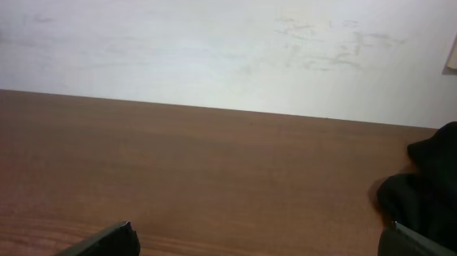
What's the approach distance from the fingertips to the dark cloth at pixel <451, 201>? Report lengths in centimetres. Approximately 18.0 centimetres.
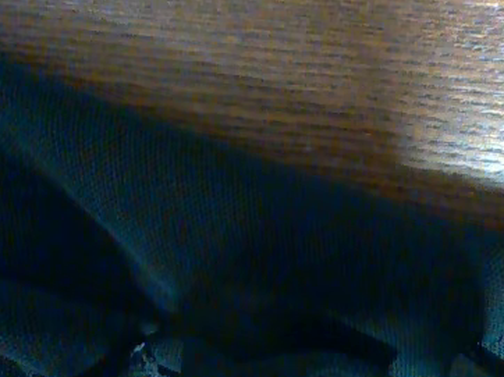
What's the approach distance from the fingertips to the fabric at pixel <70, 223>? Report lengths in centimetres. Approximately 1.5 centimetres.
